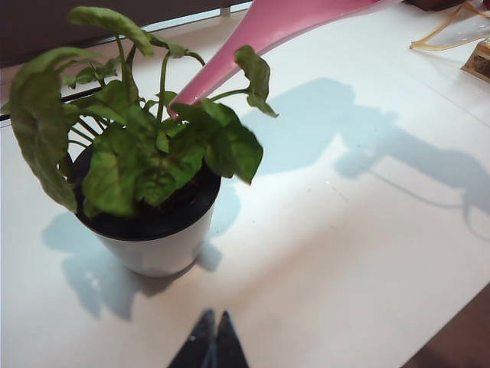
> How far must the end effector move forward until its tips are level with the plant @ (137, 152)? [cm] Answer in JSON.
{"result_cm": 13.8}
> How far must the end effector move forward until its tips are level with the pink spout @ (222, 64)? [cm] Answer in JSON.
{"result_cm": 24.2}
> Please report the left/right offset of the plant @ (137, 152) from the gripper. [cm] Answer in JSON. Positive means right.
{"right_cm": -6.5}
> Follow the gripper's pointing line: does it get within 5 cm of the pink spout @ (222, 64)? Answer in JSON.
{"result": true}
